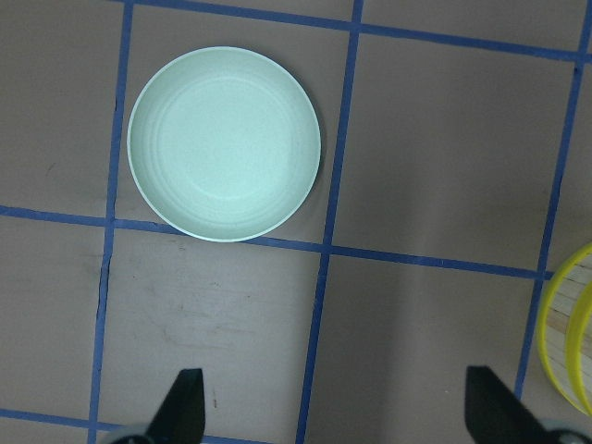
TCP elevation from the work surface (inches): 12.6
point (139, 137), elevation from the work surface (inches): 0.7
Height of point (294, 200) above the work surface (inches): 0.8
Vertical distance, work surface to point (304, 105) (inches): 0.9
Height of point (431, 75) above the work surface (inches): 0.0
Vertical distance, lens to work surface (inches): 18.7
